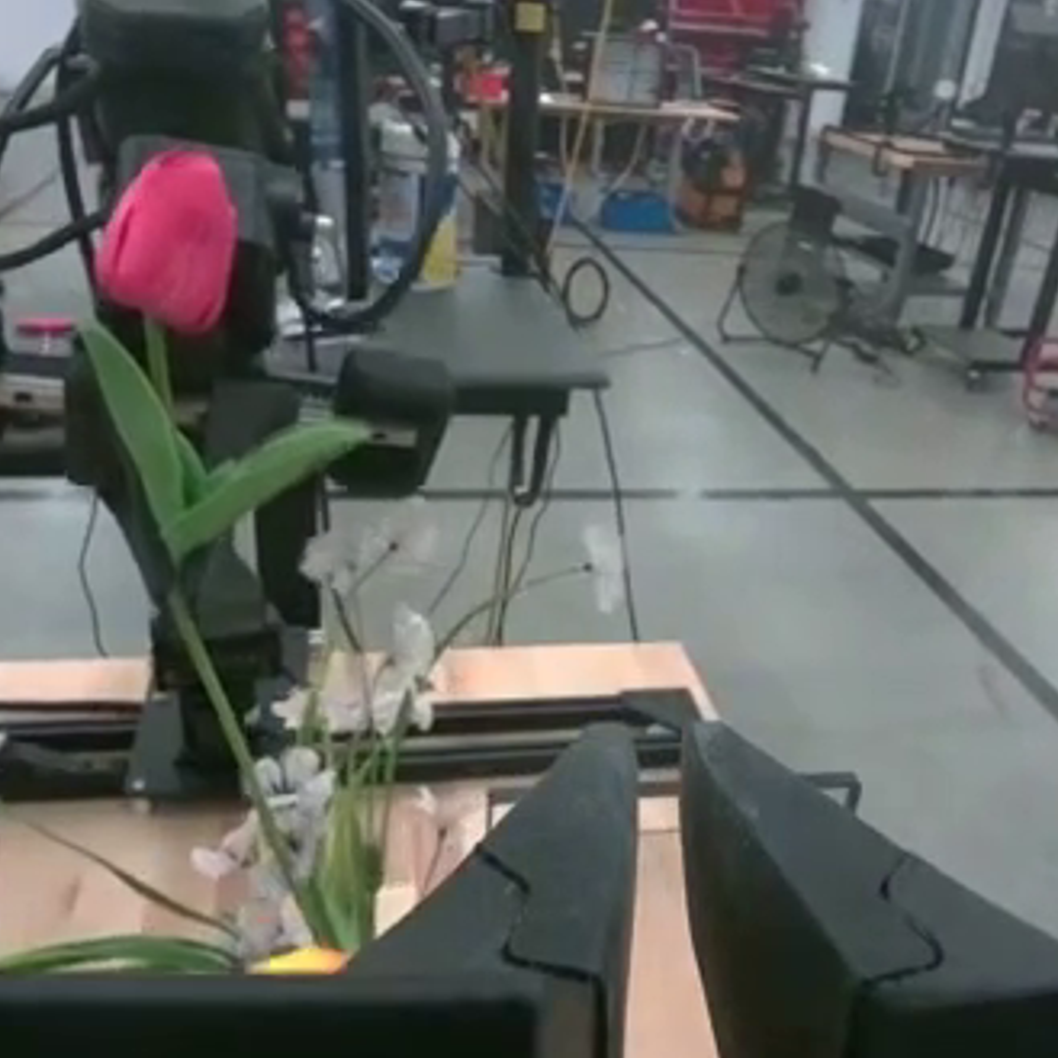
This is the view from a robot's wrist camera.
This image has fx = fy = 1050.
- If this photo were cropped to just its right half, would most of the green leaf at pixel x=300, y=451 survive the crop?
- no
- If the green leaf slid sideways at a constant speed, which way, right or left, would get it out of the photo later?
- right
